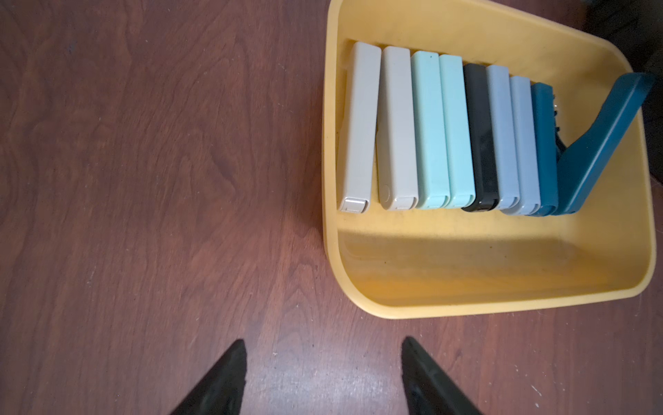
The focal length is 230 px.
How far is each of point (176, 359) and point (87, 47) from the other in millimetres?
247

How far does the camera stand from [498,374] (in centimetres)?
26.1

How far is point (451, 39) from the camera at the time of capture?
21.8 centimetres

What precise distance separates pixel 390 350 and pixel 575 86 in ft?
1.15

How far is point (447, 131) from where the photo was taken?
0.746 feet

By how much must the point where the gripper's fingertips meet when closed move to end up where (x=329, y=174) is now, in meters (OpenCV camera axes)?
(0.001, -0.072, 0.058)

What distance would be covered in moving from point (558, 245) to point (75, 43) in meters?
0.53

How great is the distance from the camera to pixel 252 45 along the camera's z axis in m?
0.22

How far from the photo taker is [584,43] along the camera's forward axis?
22.7 cm

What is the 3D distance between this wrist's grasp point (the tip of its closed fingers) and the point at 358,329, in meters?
0.14

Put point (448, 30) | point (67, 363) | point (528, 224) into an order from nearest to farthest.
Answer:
point (67, 363), point (448, 30), point (528, 224)

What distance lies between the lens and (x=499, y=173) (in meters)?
0.23

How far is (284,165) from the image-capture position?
0.722 ft

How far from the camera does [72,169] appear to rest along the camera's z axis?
180 millimetres

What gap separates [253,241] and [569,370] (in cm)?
40.7

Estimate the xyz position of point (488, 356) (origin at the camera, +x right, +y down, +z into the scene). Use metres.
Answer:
(0.180, 0.154, 0.259)

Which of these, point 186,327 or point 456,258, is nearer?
point 186,327

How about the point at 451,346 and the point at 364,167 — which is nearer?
the point at 364,167

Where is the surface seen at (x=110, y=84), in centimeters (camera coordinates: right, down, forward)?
(-17.8, -9.6, 19.0)

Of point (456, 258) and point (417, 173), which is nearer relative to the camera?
point (417, 173)

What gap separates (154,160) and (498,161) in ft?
1.05

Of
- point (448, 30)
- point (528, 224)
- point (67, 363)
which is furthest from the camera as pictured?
point (528, 224)

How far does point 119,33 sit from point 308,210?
211mm

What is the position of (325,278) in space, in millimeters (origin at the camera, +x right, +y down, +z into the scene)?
(-2, 61, 221)

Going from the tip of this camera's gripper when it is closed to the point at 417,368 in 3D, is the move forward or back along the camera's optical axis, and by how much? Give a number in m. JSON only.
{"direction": "back", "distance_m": 0.018}

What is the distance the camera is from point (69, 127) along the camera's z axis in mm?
181

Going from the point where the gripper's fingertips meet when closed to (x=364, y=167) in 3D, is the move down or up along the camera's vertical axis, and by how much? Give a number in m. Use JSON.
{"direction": "up", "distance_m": 0.085}
